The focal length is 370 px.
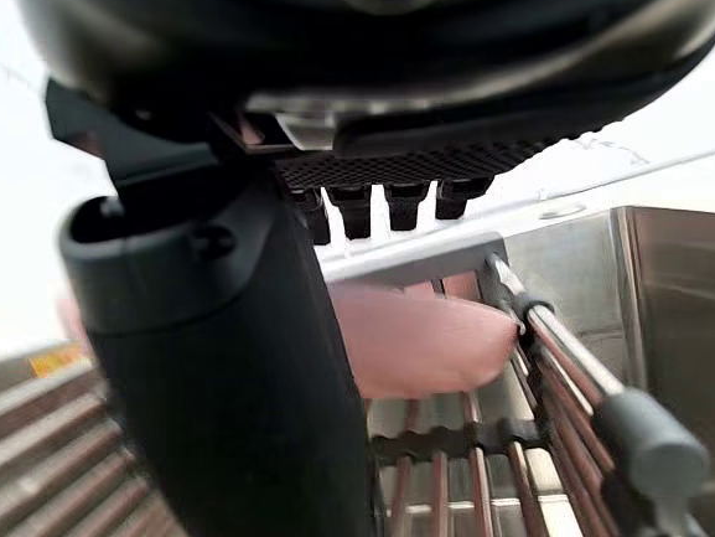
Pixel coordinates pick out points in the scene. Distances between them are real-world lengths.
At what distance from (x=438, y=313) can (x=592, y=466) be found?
4.8 centimetres

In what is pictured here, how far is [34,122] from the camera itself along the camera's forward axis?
1.513 feet

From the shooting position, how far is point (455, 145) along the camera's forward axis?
0.06 meters

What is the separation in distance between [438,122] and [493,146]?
0.01 metres

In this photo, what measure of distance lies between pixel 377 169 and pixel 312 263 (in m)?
0.02

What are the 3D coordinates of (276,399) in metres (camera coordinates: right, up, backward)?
(-0.012, -0.020, -0.056)

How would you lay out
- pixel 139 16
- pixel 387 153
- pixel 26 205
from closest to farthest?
pixel 139 16
pixel 387 153
pixel 26 205

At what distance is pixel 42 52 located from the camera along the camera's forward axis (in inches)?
1.93

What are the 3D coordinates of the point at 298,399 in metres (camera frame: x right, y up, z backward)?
(-0.009, -0.021, -0.059)

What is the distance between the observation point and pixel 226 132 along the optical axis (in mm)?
56

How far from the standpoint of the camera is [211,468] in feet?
0.18

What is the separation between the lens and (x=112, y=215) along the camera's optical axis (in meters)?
0.05

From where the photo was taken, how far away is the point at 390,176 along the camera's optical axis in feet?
0.26

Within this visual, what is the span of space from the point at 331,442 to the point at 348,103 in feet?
0.18

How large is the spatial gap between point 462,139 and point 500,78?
13 mm

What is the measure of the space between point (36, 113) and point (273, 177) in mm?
565

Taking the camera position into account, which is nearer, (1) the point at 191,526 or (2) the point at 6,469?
(1) the point at 191,526

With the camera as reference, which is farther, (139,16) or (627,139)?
(627,139)

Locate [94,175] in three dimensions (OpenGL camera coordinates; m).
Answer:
(-0.311, 0.110, -0.459)

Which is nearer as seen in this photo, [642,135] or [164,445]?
[164,445]

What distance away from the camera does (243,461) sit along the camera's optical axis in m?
0.06

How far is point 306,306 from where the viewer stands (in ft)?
0.20

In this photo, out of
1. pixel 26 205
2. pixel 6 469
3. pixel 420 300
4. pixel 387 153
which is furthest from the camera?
pixel 26 205
